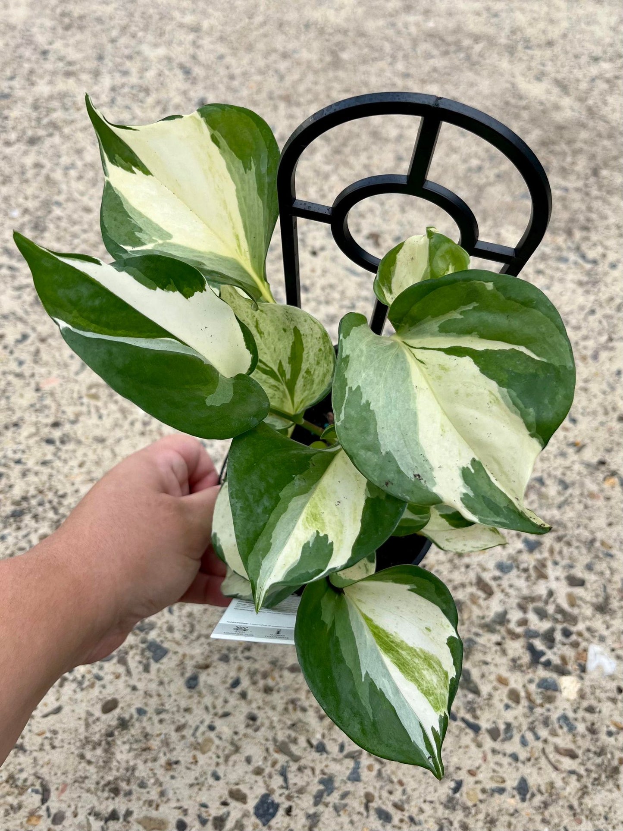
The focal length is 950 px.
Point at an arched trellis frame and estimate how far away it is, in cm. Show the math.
Position in the image: (406, 182)
Endpoints: (279, 192), (546, 174)
Size in pixels = √((546 − 279)² + (192 − 174)²) = 268 px
Real size ≈ 13.4 cm
Distance from the camera = focal length × real size ÷ size in pixels = 950 × 13.4 ÷ 268 = 47.5 cm
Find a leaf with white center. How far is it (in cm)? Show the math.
Position in the image: (455, 396)
Endpoints: (415, 503), (502, 276)
Size in pixels = √((502 − 415)² + (503 − 276)²) = 243 px
Real size ≈ 10.7 cm
Distance from the camera = focal length × real size ÷ size in pixels = 950 × 10.7 ÷ 243 = 41.8 cm
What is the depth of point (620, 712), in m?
0.68
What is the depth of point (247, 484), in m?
0.46
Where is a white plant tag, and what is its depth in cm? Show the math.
Position in the image: (258, 622)
Endpoints: (214, 626), (295, 618)
Size in pixels = √((295 − 214)² + (626 − 618)²) = 81 px
Real size ≈ 5.0 cm
Distance from the camera = focal length × real size ÷ size in pixels = 950 × 5.0 ÷ 81 = 58.6 cm
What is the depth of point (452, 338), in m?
0.43
